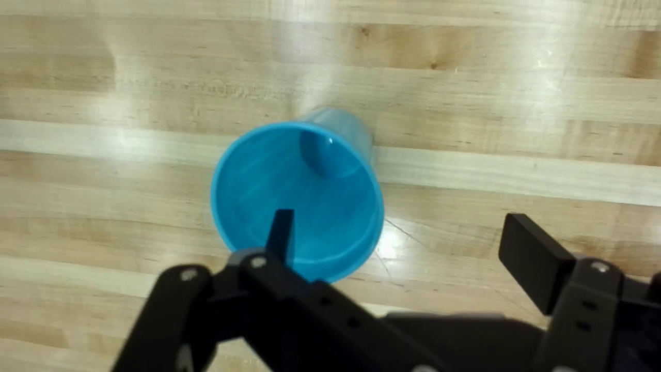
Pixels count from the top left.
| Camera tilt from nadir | 22 deg |
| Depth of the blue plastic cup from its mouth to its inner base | 114 mm |
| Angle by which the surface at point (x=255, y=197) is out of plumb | 5 deg |
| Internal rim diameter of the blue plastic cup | 72 mm |
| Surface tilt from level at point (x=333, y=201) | 86 deg |
